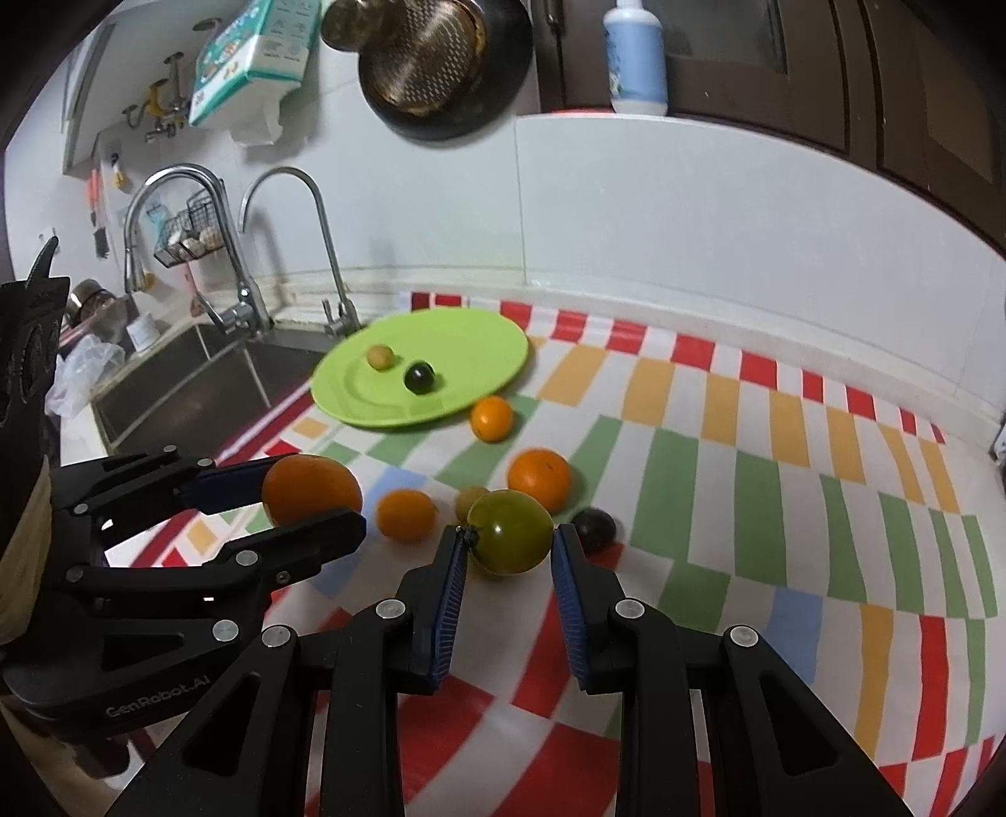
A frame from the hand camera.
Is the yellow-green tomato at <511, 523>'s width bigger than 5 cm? no
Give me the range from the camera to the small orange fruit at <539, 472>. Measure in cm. Roughly 22.5 cm.
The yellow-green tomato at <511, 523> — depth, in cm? I'd say 11.4 cm.
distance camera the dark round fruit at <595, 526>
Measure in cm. Looks like 20.4 cm.
